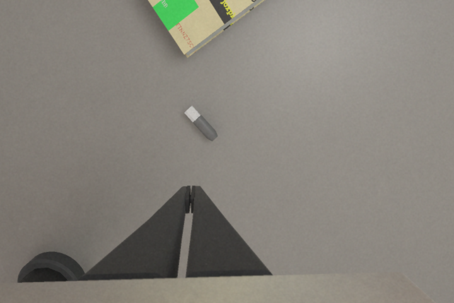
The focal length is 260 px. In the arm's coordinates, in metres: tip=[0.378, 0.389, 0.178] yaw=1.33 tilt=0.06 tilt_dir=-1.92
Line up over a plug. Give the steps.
Plug: pixel (201, 124)
Spot straight below the gripper: (204, 146)
Gap right in the picture ≈ -0.002 m
Gap up in the picture ≈ 0.028 m
Picture right, in the arm's axes = (cos(yaw), sin(yaw)) = (cos(1.33), sin(1.33)) = (0.238, 0.971)
Picture up, in the arm's axes = (-sin(yaw), cos(yaw)) = (-0.971, 0.238)
Move = gap right × picture right + gap up × picture up = -0.002 × (0.238, 0.971) + 0.028 × (-0.971, 0.238) = (-0.028, 0.005) m
New position = tip + move = (0.378, 0.389) + (-0.028, 0.005) = (0.350, 0.394) m
Distance to move = √((-0.028)² + 0.005²) = 0.028 m
Lined up to begin with (within 0.02 m)? 0.028 ≥ 0.02, so no
